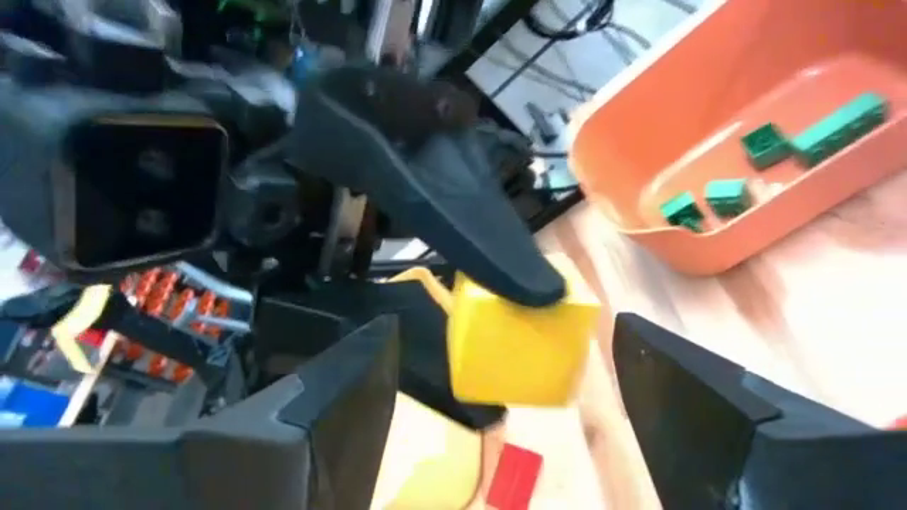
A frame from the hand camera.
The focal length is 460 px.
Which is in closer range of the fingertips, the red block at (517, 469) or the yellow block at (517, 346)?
the yellow block
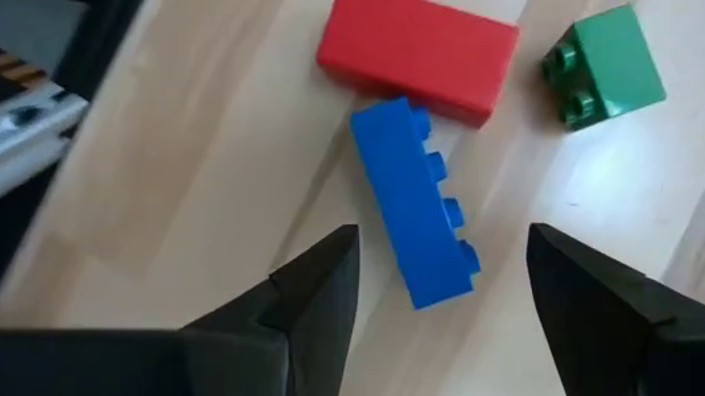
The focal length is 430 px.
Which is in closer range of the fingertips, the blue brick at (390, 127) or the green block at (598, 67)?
the blue brick
